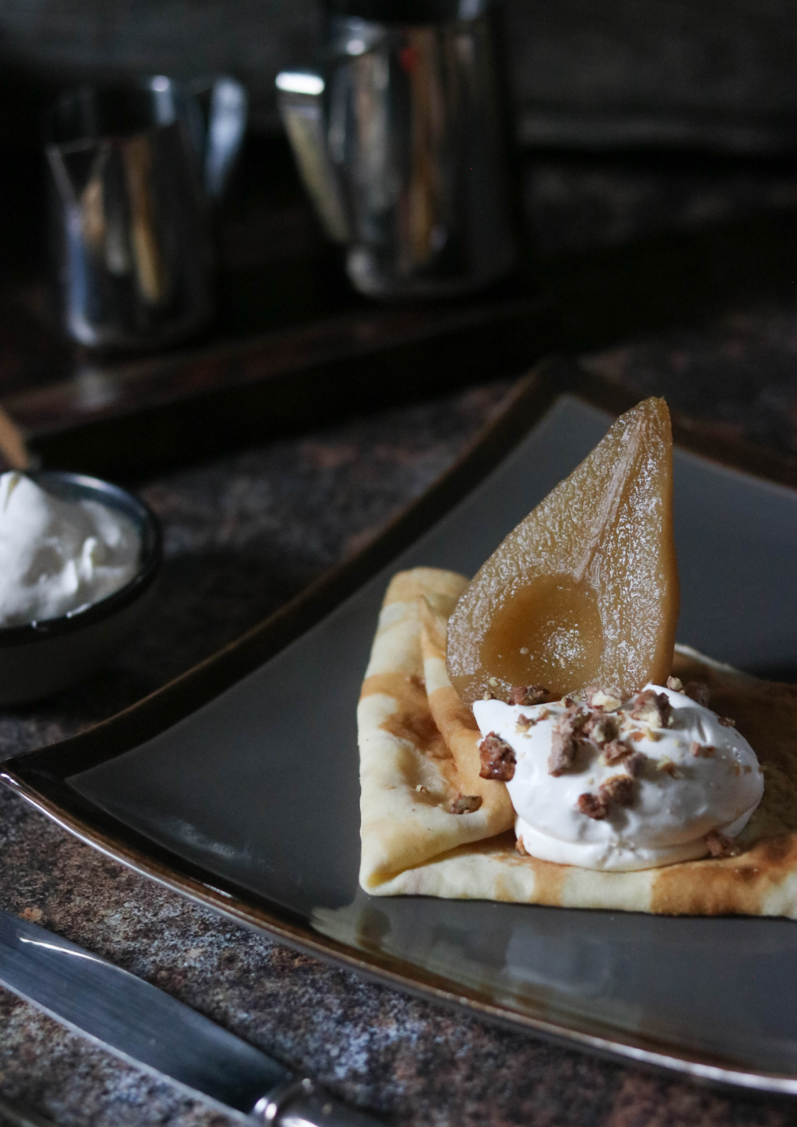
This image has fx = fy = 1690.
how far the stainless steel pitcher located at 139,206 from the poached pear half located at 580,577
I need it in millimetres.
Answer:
229 millimetres
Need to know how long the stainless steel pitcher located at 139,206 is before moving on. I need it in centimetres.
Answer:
9.2 centimetres
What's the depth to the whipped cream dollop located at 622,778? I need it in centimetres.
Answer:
36.3 centimetres
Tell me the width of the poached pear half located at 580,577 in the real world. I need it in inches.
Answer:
1.8 inches
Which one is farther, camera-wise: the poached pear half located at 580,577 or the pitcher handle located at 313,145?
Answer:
the pitcher handle
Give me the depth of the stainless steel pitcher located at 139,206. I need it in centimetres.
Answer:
54.8 centimetres
